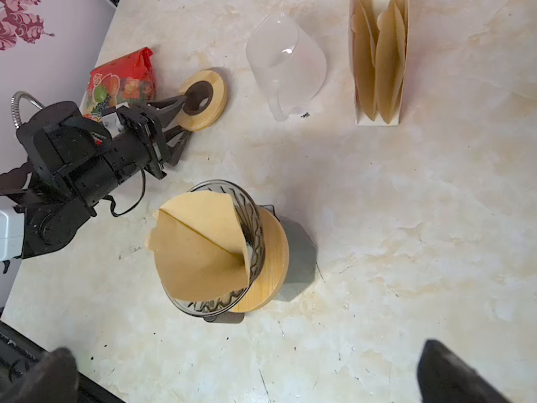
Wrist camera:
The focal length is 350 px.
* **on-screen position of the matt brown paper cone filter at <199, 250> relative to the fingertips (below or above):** above
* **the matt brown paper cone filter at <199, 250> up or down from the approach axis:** down
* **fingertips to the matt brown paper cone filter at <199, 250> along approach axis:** 19.7 centimeters
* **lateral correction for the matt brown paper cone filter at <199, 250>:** 4.1 centimeters to the left
